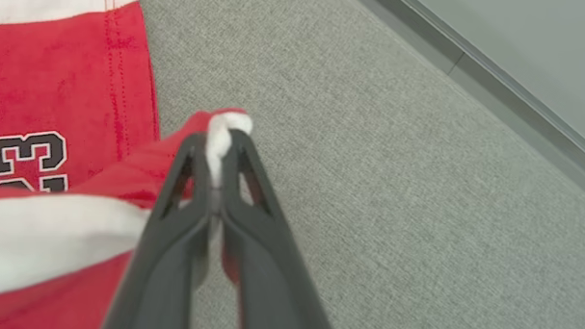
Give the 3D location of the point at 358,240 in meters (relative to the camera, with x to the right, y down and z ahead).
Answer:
(0.032, 0.038, 0.257)

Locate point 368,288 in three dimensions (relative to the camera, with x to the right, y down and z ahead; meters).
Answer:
(0.036, 0.060, 0.256)

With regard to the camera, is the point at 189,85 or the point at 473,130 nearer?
the point at 189,85

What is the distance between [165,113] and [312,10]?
105mm

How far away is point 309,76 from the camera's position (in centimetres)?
26.0

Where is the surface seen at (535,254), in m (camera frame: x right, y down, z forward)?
(0.135, 0.050, 0.308)

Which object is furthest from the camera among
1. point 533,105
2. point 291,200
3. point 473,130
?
point 533,105

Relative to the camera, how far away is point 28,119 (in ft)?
0.620

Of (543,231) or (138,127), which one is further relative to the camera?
(543,231)

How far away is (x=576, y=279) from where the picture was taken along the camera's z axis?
1.052 ft

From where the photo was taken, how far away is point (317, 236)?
24.7 centimetres

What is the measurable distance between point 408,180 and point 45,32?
0.202m

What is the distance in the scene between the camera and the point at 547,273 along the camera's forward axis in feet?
1.019

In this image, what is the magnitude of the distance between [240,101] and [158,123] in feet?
0.146

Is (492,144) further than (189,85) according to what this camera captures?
Yes

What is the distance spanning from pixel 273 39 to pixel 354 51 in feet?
0.160

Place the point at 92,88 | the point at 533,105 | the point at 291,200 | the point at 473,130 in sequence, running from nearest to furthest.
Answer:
the point at 92,88 < the point at 291,200 < the point at 473,130 < the point at 533,105

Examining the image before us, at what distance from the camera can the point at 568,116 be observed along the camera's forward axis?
0.645 m

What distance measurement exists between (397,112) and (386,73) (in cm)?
2.3

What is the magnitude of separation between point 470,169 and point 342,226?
3.57 inches

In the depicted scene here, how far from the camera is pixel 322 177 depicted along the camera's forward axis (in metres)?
0.253

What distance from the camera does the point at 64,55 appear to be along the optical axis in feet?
0.655

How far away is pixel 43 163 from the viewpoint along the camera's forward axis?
190 mm
